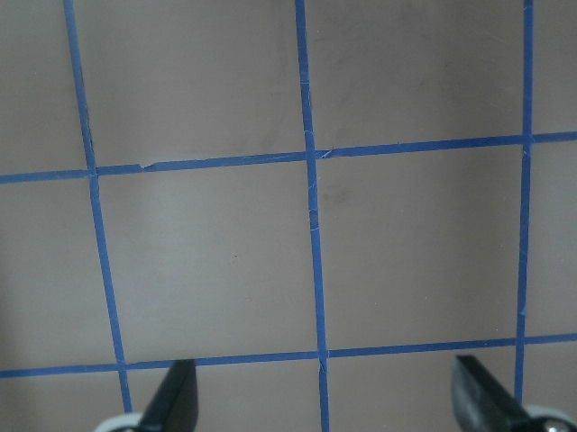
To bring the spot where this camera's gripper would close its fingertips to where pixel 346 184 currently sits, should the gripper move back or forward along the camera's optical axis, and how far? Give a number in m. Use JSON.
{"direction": "forward", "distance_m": 0.307}

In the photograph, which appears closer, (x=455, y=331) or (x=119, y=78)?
(x=119, y=78)

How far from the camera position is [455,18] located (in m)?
0.43

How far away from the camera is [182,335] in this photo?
0.50 m

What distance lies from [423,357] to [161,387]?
0.44m

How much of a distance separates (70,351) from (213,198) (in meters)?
0.26

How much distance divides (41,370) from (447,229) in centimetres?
51.5

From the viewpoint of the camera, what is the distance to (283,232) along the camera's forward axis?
0.48 m

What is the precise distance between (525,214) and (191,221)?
1.234ft

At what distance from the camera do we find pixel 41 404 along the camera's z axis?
0.52 metres

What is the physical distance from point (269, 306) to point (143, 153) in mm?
225

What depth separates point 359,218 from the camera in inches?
18.66

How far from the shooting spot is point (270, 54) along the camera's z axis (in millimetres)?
444

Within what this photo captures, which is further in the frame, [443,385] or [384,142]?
[443,385]

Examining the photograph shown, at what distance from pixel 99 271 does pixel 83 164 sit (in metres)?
0.12

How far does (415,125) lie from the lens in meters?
0.46

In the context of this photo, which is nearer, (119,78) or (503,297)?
(119,78)

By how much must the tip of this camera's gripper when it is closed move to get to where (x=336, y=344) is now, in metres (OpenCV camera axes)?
(0.044, 0.096, 0.341)

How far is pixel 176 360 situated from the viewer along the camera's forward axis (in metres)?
0.51

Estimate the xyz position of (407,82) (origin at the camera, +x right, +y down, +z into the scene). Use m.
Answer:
(0.125, -0.143, 0.447)

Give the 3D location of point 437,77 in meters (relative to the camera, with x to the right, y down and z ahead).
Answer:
(0.157, -0.147, 0.446)

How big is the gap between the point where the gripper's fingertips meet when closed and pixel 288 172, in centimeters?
32.4

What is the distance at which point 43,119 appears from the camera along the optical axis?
1.504ft

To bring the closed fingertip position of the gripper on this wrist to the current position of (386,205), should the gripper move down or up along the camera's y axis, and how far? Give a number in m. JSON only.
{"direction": "up", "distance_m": 0.069}

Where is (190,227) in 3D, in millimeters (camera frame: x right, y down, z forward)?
(-114, 13, 478)
